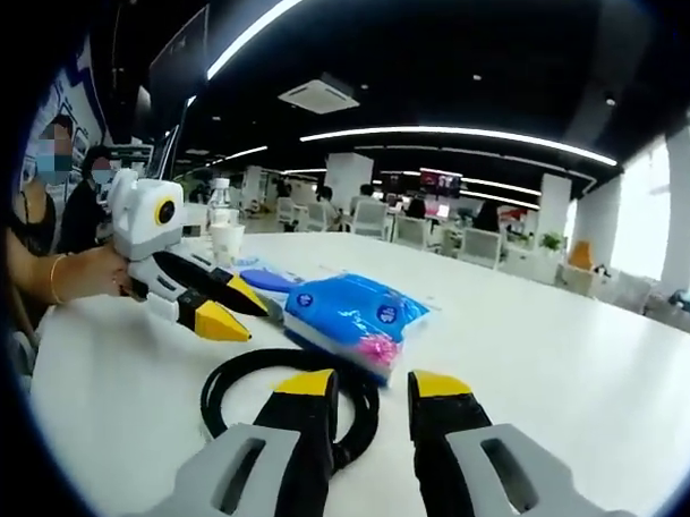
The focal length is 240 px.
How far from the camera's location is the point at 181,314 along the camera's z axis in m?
0.169

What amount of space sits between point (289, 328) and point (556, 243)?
3419 millimetres

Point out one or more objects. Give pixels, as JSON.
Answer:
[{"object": "cable", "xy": [256, 359]}]

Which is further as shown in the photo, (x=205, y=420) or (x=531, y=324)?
(x=531, y=324)

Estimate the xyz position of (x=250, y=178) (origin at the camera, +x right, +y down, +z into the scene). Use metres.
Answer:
(-2.126, -1.783, 4.922)

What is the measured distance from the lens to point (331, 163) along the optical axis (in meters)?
4.924

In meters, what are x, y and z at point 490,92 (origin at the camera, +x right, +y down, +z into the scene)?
(1.838, -2.243, 2.198)

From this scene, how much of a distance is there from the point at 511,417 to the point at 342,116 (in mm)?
4731

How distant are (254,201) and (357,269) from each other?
503.8cm

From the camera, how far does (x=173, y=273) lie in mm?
199

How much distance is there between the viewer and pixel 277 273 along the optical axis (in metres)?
0.413

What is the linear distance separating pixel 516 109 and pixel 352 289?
12.547 feet

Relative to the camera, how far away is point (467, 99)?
254.5 centimetres

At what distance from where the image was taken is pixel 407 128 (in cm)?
377.3

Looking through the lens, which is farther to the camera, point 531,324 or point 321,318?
point 531,324

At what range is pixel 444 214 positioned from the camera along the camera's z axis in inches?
125.30

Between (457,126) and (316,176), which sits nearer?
(457,126)

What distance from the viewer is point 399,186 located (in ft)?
11.894
